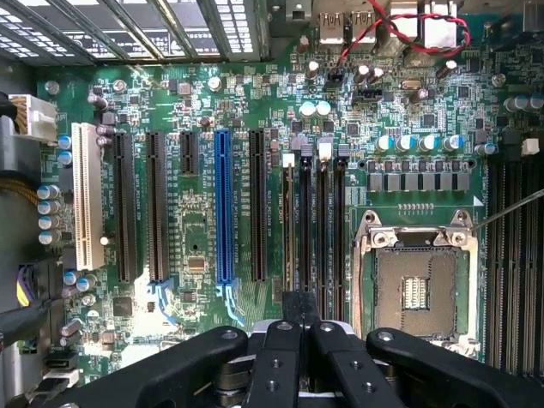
**Question:** How far is pixel (328, 144) from where the picture was taken? I need it in cm. Round it. Number only.
**Answer:** 19

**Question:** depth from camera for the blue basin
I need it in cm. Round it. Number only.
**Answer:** Can't see any blue basin.

**Question:** Guess how far the open CPU socket is from the lens. I need it in cm. Round it. Number only.
**Answer:** 21

**Question:** How far does pixel (200, 213) lie from the point of view of this shot? I need it in cm. Round it. Number only.
**Answer:** 21

